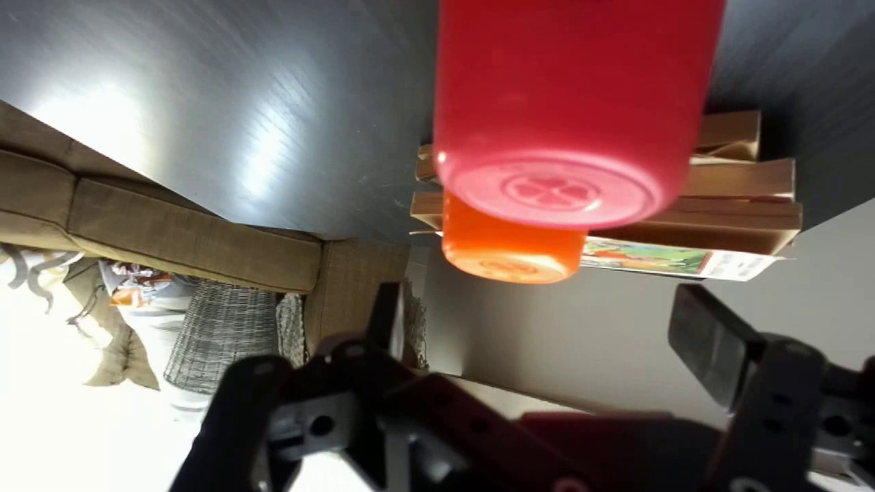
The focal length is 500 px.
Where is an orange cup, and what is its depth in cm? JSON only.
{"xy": [506, 251], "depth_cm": 18.8}
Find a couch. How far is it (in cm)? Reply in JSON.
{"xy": [80, 206], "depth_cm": 107.0}
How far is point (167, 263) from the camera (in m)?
1.116
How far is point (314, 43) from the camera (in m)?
0.222
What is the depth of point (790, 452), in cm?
7.8
